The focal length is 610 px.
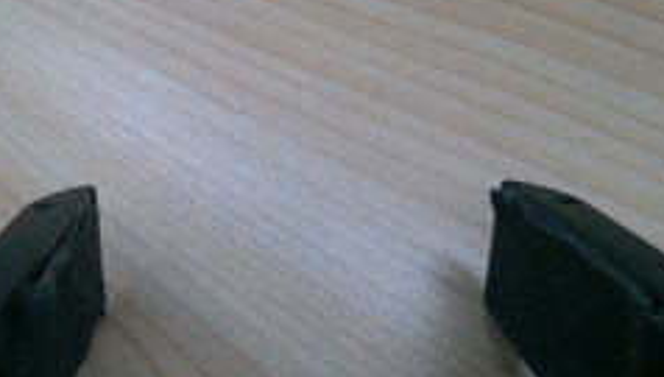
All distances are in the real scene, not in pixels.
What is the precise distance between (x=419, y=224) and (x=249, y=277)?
0.034 m

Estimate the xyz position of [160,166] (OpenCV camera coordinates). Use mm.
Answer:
(-34, -4, 118)

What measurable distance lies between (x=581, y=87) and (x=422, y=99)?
0.034m

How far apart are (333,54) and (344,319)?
2.30 inches

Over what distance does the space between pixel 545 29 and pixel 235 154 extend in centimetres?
7.6

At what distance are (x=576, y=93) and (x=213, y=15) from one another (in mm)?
80

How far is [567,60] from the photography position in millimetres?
140

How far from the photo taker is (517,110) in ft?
0.432

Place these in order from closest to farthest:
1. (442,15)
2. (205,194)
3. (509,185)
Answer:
(509,185) → (205,194) → (442,15)

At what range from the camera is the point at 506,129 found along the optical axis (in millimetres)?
129

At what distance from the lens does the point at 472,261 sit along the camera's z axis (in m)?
0.117

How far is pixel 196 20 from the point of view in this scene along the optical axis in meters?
0.135

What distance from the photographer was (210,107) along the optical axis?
0.126m

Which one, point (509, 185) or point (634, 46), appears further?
point (634, 46)

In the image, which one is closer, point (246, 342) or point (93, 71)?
point (246, 342)

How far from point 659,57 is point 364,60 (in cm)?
6.4

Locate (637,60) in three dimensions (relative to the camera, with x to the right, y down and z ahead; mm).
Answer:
(66, -28, 142)

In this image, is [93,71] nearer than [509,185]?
No

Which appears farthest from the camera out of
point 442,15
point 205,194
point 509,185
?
point 442,15

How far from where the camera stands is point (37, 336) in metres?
0.063

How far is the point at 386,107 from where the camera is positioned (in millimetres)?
129

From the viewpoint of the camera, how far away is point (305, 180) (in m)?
0.121

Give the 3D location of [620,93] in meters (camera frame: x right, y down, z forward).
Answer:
(0.060, -0.020, 0.136)
